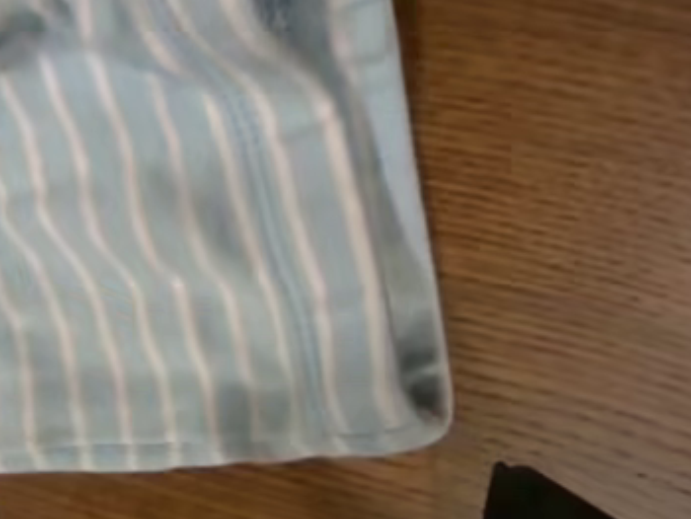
> how to center the jaws on the striped fabric at (28, 241)? left or right, up or down, how much
1. left: 4.9 cm / up: 1.6 cm
2. right: 4.9 cm / up: 1.6 cm
1
> The striped fabric at (28, 241): still ahead of the fingertips after they advance 2.3 cm in the direction they face?
1. No
2. Yes
2
